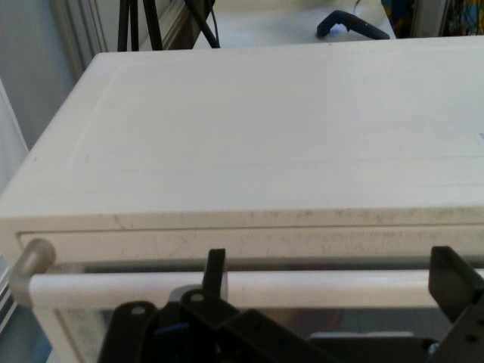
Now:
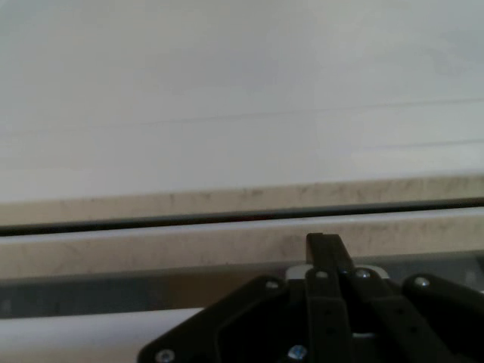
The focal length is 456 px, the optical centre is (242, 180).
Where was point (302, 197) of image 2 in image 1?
[336, 219]
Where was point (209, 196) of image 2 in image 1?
[275, 215]
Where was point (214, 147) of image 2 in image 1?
[277, 185]
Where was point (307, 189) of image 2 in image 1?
[339, 213]
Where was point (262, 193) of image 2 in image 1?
[309, 215]
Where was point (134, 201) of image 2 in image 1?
[226, 217]
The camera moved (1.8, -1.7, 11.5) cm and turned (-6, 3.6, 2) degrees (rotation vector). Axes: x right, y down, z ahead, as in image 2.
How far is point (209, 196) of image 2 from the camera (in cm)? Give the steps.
In image 1: (275, 215)
Lens distortion: small
Corrected for the turn = (275, 215) rotated by (6, -3.6, -2) degrees = (247, 166)
Shift in x = 247 − 209 = 38 px
Pixels from centre = 247 − 242 = 5 px
Depth = (focal length × move right − pixels from centre × move ahead) / shift = (456 × 1.8 − 5 × 11.5) / 38 = (820.8 − 57.5) / 38 = 763.3 / 38 = 20.1 cm
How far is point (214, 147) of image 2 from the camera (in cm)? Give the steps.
In image 1: (277, 185)
Lens distortion: small
Corrected for the turn = (277, 185) rotated by (6, -3.6, -2) degrees = (248, 136)
Shift in x = 248 − 214 = 34 px
Pixels from centre = 248 − 242 = 6 px
Depth = (focal length × move right − pixels from centre × move ahead) / shift = (456 × 1.8 − 6 × 11.5) / 34 = (820.8 − 69) / 34 = 751.8 / 34 = 22.1 cm
